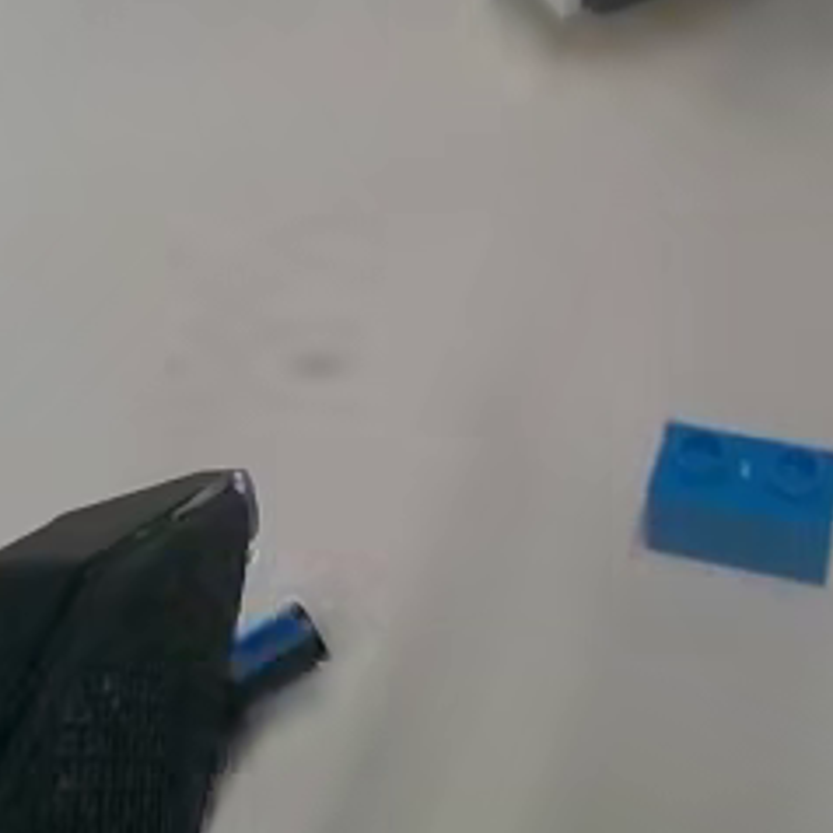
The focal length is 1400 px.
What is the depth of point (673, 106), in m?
0.308
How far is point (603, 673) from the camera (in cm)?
23.0
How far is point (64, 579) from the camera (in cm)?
7.4
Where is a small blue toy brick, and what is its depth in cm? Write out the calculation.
Location: (733, 502)
Endpoints: (730, 566), (756, 439)
Apparent size = √((756 - 730)² + (566 - 439)²) = 130 px
Real size ≈ 2.2 cm
Depth = focal length · real size / apparent size = 1400 · 2.2 / 130 = 23.7 cm
